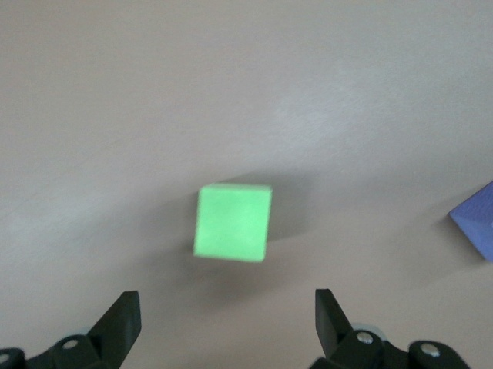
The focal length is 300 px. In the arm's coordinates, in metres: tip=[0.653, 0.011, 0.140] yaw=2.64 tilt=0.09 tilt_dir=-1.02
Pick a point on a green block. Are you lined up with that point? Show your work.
Green block: pixel (233, 223)
Going straight down, the gripper lands at: (242, 249)
Offset right in the image ~ -0.008 m
Offset up in the image ~ 0.022 m
Image right, in the arm's axes = (cos(yaw), sin(yaw)) = (cos(2.64), sin(2.64)) = (-0.877, 0.481)
Image up, in the arm's axes = (-sin(yaw), cos(yaw)) = (-0.481, -0.877)
Move = offset right * image right + offset up * image up = -0.008 * (-0.877, 0.481) + 0.022 * (-0.481, -0.877) = (-0.004, -0.023) m
New position = tip + move = (0.653, 0.011) + (-0.004, -0.023) = (0.649, -0.012) m
Distance to move = sqrt((-0.004)**2 + (-0.023)**2) = 0.023 m
Lined up (within 0.02 m)? 0.023 >= 0.02, so no
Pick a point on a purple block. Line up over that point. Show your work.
Purple block: pixel (477, 223)
Going straight down, the gripper lands at: (242, 249)
Offset right in the image ~ 0.204 m
Offset up in the image ~ 0.016 m
Image right, in the arm's axes = (cos(yaw), sin(yaw)) = (cos(2.64), sin(2.64)) = (-0.877, 0.481)
Image up, in the arm's axes = (-sin(yaw), cos(yaw)) = (-0.481, -0.877)
Move = offset right * image right + offset up * image up = 0.204 * (-0.877, 0.481) + 0.016 * (-0.481, -0.877) = (-0.187, 0.084) m
New position = tip + move = (0.653, 0.011) + (-0.187, 0.084) = (0.466, 0.095) m
Distance to move = sqrt((-0.187)**2 + 0.084**2) = 0.205 m
Lined up before moving (within 0.02 m)? 0.205 >= 0.02, so no
